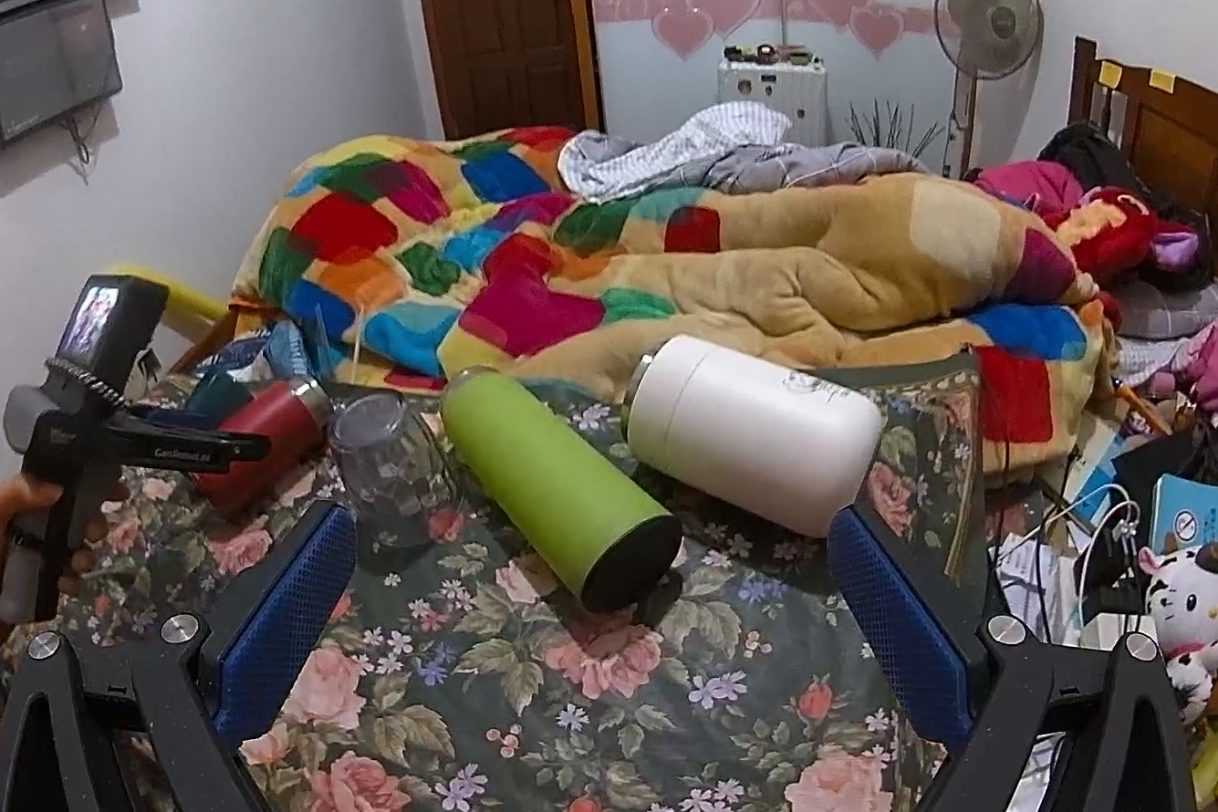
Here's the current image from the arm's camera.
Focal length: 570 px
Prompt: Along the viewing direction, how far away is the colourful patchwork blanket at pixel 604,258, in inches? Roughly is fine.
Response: 31in

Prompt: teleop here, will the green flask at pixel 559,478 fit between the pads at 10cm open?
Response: yes

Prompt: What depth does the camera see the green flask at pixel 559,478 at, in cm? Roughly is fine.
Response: 29cm

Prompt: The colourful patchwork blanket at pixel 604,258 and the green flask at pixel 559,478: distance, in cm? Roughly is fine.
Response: 53cm

